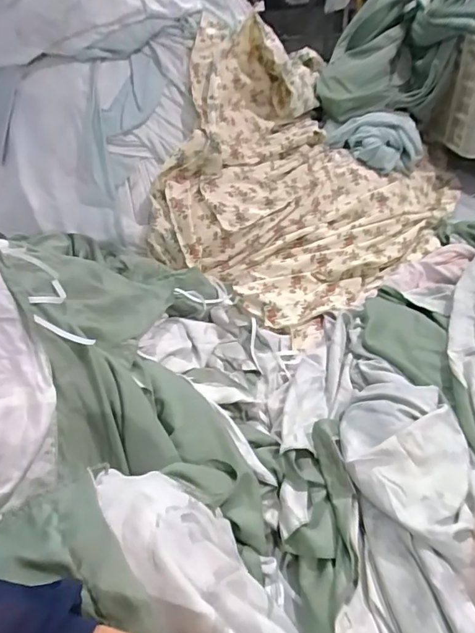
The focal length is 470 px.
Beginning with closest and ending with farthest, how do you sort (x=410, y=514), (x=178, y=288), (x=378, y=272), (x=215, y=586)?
(x=215, y=586) → (x=410, y=514) → (x=178, y=288) → (x=378, y=272)

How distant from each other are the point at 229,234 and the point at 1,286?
0.71 metres

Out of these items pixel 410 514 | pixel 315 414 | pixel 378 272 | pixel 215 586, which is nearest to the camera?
pixel 215 586

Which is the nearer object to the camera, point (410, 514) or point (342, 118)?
point (410, 514)

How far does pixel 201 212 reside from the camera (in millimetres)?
1294

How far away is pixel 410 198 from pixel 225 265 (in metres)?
0.65

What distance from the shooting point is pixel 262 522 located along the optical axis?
73.4 cm

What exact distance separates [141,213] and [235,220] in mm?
266

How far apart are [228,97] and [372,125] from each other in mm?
496

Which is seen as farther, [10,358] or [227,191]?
[227,191]

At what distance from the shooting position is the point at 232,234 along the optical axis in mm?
1297

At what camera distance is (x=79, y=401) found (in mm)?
691

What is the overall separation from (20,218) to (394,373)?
1445 millimetres

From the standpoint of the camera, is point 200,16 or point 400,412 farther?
point 200,16

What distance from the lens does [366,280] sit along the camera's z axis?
1.27 m

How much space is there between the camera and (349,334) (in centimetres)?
107.2

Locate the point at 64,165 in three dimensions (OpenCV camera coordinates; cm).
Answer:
(-49.2, -42.9, 132.7)

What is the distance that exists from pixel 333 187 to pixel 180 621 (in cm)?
133.9

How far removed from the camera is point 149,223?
130.6cm

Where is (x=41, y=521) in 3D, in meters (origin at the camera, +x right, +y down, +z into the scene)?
(-0.146, 0.153, 0.341)

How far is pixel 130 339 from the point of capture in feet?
2.69

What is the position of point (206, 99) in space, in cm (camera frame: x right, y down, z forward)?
(-9.3, -64.2, 139.4)

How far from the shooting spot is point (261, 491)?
0.76 meters
